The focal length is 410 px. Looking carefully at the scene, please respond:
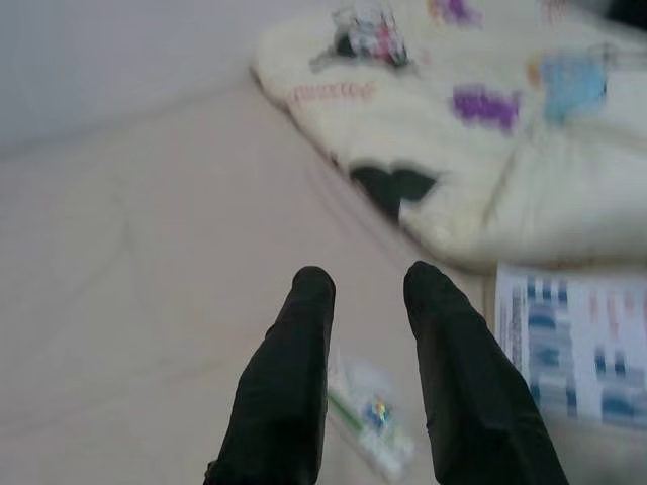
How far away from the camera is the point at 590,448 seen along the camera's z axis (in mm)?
358

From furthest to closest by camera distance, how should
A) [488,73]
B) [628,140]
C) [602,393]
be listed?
[488,73] → [628,140] → [602,393]

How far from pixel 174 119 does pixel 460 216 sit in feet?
1.963

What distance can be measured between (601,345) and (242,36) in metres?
0.803

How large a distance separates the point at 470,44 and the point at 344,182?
436 millimetres

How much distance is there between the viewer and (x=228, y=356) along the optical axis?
450mm

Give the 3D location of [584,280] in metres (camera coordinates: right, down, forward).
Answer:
(0.274, 0.041, 0.435)

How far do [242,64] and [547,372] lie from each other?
0.788 metres

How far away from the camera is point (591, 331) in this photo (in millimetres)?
404

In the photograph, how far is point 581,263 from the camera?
44.8 centimetres

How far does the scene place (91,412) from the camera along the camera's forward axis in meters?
0.422

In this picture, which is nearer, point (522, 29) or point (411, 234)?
point (411, 234)

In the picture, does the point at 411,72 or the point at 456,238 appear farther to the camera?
the point at 411,72

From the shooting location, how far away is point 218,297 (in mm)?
503

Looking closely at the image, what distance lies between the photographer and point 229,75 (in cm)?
87.0

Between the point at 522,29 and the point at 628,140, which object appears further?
the point at 522,29

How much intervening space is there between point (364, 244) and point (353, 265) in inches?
1.45

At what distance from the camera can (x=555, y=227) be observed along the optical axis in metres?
0.425

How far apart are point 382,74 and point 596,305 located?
0.518 m

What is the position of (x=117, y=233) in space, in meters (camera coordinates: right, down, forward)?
(-0.303, -0.011, 0.598)

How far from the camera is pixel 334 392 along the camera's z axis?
399 millimetres

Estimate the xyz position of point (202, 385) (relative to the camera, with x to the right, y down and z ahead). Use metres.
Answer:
(-0.130, 0.151, 0.431)

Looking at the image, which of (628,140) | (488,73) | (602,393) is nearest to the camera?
(602,393)
